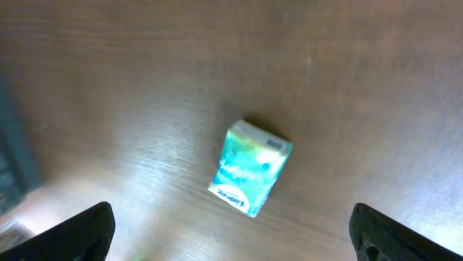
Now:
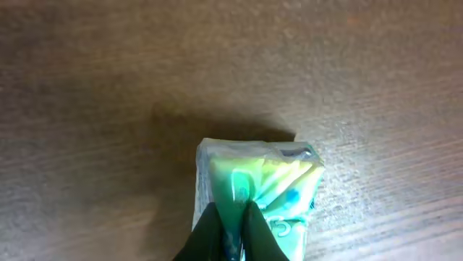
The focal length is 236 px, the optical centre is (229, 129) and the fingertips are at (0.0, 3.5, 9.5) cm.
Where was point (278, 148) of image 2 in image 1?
[269, 139]
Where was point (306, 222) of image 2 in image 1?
[271, 183]
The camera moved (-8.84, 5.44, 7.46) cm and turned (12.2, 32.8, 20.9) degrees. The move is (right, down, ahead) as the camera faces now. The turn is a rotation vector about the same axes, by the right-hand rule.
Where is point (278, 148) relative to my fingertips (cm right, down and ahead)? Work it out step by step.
Same point in image 1: (269, 139)
Lens distortion: small
Corrected for the turn = (269, 139) rotated by (-12.2, -32.8, -20.9) degrees = (141, 203)
Shift in x = 141 − 278 = -137 px
Pixels from centre = 141 − 229 = -88 px
Depth = (focal length × move right − pixels from centre × move ahead) / shift = (236 × (-8.84) − (-88) × 7.46) / (-137) = (-2086.24 − (-656.48)) / (-137) = -1429.76 / (-137) = 10.4 cm
Right of the camera = (x − centre x) × depth / focal length = (278 − 229) × 10.4 / 236 = 2.2 cm
Down from the camera = (y − centre y) × depth / focal length = (148 − 129) × 10.4 / 236 = 0.8 cm
From the fingertips = (right, down, depth) − fingertips = (2.2, 0.8, 10.4) − (0.0, 3.5, 9.5) = (2.2, -2.7, 0.9) cm
Between the fingers? no
